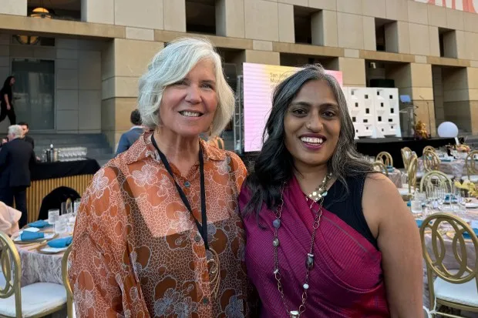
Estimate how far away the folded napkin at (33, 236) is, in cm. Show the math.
Edges: (20, 236), (44, 236)
Actual size ≈ 22.7 cm
Apparent size = 44 - 20 = 24 px
Focal length ≈ 350 px
Depth = focal length · actual size / apparent size = 350 · 22.7 / 24 = 331.0 cm
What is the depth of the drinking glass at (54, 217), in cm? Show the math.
Edges: (53, 209), (53, 224)
Actual size ≈ 15.9 cm
Apparent size = 224 - 209 = 15 px
Depth = focal length · actual size / apparent size = 350 · 15.9 / 15 = 371.0 cm
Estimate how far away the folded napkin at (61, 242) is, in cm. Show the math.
Edges: (47, 244), (72, 240)
Actual size ≈ 22.2 cm
Apparent size = √((72 - 47)² + (244 - 240)²) = 25 px
Depth = focal length · actual size / apparent size = 350 · 22.2 / 25 = 310.8 cm
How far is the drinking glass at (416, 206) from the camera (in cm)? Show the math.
Edges: (416, 199), (416, 213)
Actual size ≈ 16.0 cm
Apparent size = 213 - 199 = 14 px
Depth = focal length · actual size / apparent size = 350 · 16.0 / 14 = 400.0 cm
